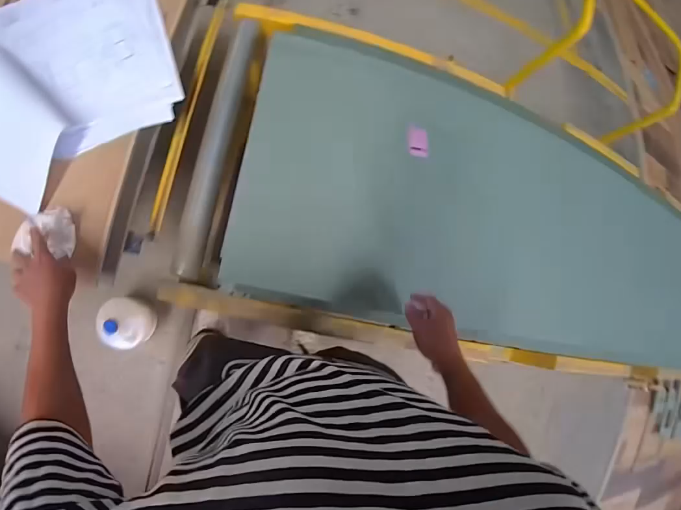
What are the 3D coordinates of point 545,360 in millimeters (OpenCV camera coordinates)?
(567, 273, 946)

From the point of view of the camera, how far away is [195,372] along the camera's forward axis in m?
0.579

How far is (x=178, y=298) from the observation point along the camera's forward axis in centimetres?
67.9

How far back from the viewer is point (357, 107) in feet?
2.418

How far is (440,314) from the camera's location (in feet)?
1.947

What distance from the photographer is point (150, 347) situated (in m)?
1.193

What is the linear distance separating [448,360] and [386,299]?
220mm

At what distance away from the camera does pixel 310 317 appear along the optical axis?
2.416 ft

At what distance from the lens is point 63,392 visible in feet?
1.143

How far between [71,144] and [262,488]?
65.3cm

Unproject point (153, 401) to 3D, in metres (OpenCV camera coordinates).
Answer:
(-0.630, 0.527, 1.222)

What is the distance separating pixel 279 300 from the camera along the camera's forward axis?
71.0cm

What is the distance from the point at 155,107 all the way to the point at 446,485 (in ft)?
2.299

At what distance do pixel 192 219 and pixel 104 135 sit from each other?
0.231m

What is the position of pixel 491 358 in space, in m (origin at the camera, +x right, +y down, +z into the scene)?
(0.367, 0.238, 0.878)

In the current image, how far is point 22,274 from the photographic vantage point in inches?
17.02
